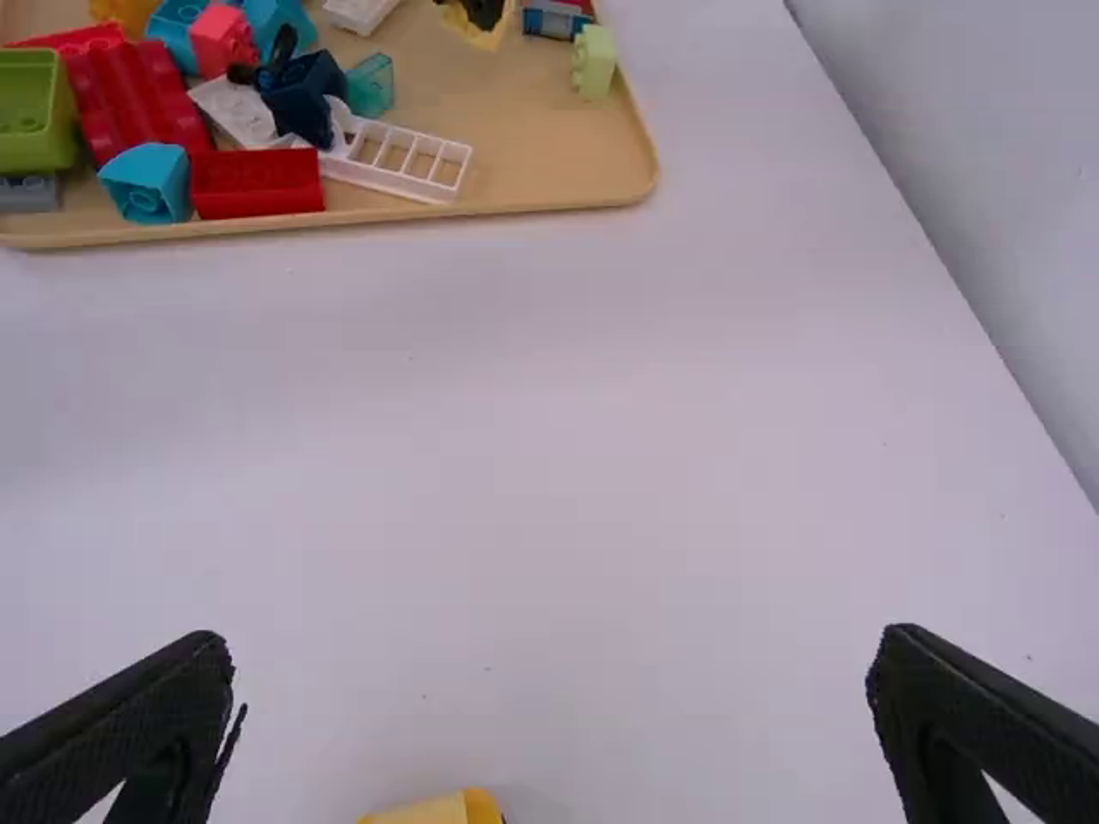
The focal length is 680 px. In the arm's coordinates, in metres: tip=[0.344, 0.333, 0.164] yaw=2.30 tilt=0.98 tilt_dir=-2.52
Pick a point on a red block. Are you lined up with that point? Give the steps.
Red block: at (260, 184)
Where the gripper would land, going straight down: (478, 752)
Error right in the image ≈ -0.130 m
Error up in the image ≈ 0.263 m
Image right, in the arm's axes = (cos(yaw), sin(yaw)) = (cos(2.30), sin(2.30)) = (-0.666, 0.746)
Image up, in the arm's axes = (-sin(yaw), cos(yaw)) = (-0.746, -0.666)
Move = error right × image right + error up × image up = -0.130 × (-0.666, 0.746) + 0.263 × (-0.746, -0.666) = (-0.110, -0.272) m
New position = tip + move = (0.344, 0.333) + (-0.110, -0.272) = (0.234, 0.061) m
Distance to move = √((-0.110)² + (-0.272)²) = 0.293 m
Lined up (within 0.02 m)? 0.293 ≥ 0.02, so no
